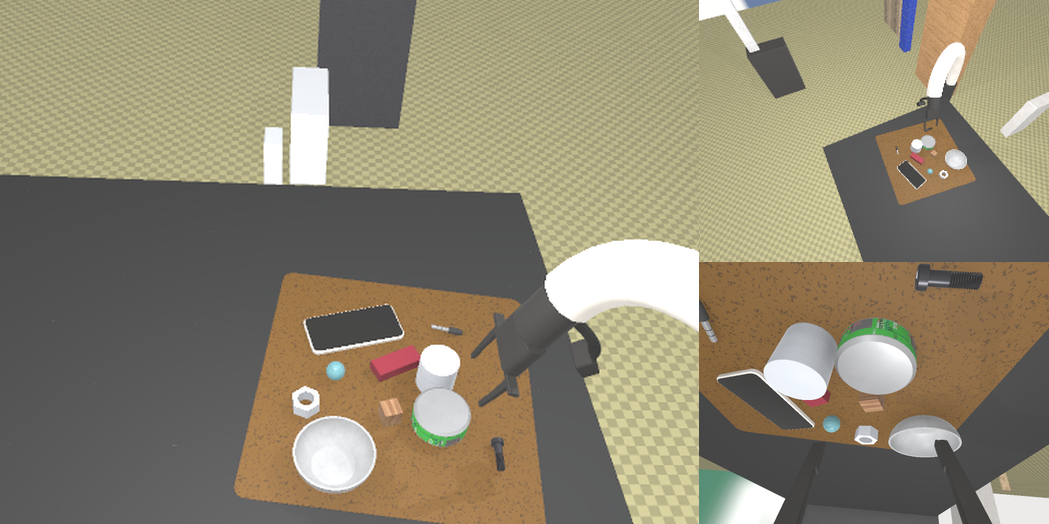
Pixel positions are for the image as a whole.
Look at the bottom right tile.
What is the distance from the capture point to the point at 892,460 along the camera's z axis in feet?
1.670

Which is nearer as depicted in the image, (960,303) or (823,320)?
(960,303)

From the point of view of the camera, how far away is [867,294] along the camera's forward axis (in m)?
0.180

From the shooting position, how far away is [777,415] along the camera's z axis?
357mm

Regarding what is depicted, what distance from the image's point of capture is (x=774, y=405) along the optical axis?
331 millimetres

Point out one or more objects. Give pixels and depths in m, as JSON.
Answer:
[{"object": "cube", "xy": [871, 401], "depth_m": 0.263}, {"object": "plug", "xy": [701, 316], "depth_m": 0.203}, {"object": "can", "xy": [876, 356], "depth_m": 0.190}, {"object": "nut", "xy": [866, 433], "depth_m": 0.364}, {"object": "ball", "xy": [831, 423], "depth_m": 0.335}, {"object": "bowl", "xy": [922, 437], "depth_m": 0.372}]

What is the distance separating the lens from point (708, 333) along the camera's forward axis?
0.727ft

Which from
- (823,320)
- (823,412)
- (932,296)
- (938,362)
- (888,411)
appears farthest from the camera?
(823,412)

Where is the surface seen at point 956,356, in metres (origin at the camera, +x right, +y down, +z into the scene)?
(0.092, -0.041, 0.225)

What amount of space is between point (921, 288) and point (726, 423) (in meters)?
0.459

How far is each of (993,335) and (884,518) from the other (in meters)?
1.292

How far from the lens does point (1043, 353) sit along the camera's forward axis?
21.1cm

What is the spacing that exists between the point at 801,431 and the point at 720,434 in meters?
0.219

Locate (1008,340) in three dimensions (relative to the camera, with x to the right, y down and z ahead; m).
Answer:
(0.136, -0.054, 0.202)

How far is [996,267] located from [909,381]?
119 millimetres

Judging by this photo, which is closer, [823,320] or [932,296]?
[932,296]

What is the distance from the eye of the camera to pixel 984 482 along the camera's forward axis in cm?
58.1

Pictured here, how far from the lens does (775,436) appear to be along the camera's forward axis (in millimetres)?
456
